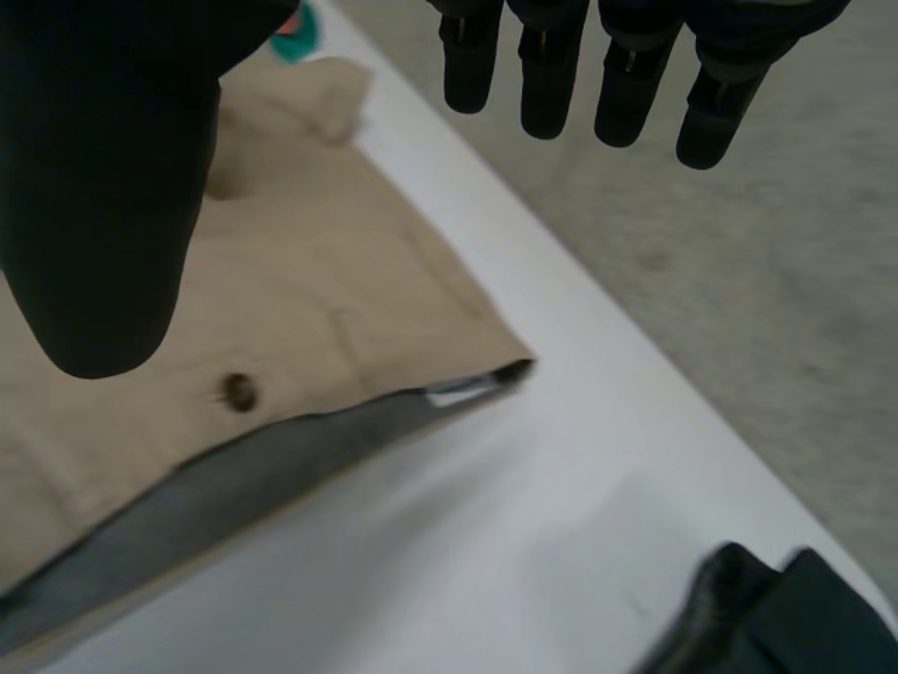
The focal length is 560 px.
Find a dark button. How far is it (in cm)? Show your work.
Location: (242, 392)
Endpoints: (239, 374), (239, 412)
Span in the image = 412 - 374 = 38 px
Actual span ≈ 1.8 cm
Distance = focal length · actual span / span in the image = 560 · 1.8 / 38 = 26.5 cm
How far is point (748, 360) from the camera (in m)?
0.609
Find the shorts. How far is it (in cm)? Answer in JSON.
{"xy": [310, 268], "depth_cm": 33.0}
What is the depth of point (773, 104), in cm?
54.4
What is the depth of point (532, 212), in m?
0.724
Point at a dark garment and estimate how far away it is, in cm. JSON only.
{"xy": [758, 618], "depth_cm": 29.2}
